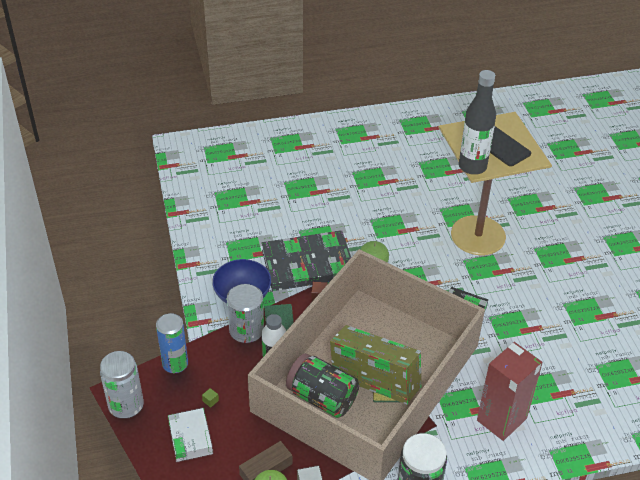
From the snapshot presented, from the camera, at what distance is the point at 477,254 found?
2309mm

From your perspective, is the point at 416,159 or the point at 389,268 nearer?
the point at 389,268

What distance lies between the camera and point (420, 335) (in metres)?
2.14

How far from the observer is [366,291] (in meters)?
2.21

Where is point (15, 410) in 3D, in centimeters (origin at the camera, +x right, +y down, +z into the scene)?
(-52.1, 29.2, 173.0)

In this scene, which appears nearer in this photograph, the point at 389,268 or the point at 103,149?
the point at 389,268

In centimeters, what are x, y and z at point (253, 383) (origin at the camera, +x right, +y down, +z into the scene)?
(-12.7, 27.3, 192.6)

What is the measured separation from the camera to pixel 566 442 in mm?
1965

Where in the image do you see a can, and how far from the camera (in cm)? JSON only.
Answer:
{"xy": [245, 313], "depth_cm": 205.2}

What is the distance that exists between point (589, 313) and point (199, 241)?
888 mm

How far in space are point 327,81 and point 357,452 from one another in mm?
2154

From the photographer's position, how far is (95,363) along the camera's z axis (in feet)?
9.34

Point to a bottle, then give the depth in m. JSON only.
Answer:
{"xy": [478, 127], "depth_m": 2.000}

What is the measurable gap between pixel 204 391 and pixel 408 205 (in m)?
0.71

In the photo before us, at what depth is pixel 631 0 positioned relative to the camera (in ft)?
13.75

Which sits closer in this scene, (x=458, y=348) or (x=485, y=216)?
(x=458, y=348)

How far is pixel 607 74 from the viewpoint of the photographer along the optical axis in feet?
9.20

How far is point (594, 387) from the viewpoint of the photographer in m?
2.06

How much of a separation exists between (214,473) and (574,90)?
4.895 feet
